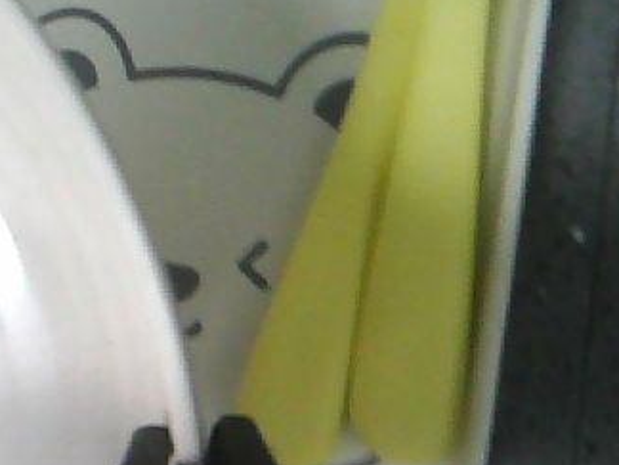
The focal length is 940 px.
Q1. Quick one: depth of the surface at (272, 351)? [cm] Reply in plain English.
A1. It's roughly 20.0 centimetres from the lens.

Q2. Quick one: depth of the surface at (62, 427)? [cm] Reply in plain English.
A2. It's roughly 14.3 centimetres from the lens.

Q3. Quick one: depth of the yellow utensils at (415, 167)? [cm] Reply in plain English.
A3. It's roughly 19.5 centimetres from the lens.

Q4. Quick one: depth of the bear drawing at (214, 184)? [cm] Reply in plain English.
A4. It's roughly 21.2 centimetres from the lens.

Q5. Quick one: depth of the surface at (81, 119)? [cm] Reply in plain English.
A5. It's roughly 13.4 centimetres from the lens.

